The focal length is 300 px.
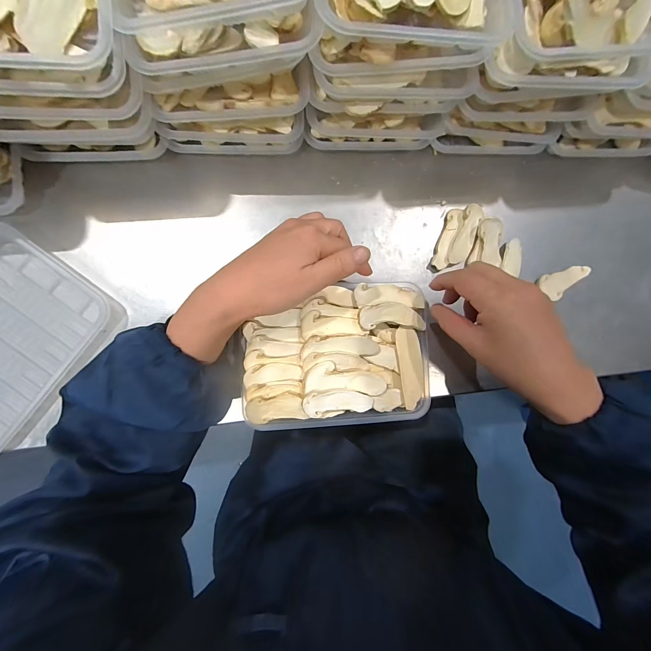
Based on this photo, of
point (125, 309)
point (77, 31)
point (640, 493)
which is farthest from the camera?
point (125, 309)

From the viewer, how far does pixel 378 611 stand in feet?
0.65

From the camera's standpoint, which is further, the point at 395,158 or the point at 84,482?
the point at 395,158

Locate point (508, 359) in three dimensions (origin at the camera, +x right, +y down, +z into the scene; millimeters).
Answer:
(139, 26, 230)

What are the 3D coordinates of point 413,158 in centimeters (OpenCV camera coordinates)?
(9.8, -18.6, 33.6)

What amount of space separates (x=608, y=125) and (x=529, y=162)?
0.225 ft

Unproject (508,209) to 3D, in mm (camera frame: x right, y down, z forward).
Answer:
(208, -132, 343)

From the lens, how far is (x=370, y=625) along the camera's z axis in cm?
19.2

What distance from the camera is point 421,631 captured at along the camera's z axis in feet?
0.61

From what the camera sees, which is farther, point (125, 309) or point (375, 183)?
point (375, 183)

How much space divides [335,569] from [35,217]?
416 millimetres

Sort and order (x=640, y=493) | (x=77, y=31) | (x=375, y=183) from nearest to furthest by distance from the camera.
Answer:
(x=77, y=31), (x=640, y=493), (x=375, y=183)

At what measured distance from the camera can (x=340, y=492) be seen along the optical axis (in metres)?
0.40

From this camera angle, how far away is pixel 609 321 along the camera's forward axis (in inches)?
13.85

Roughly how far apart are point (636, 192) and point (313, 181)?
0.40m

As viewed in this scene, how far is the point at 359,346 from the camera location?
0.931 ft

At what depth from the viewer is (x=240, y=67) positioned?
0.22m

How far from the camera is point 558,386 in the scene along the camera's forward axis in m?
0.22

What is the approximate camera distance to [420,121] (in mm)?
316

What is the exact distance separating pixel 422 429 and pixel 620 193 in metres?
0.38

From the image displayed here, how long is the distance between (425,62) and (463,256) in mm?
176

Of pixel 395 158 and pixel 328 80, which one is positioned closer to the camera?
pixel 328 80

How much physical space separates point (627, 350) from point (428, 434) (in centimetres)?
24.9
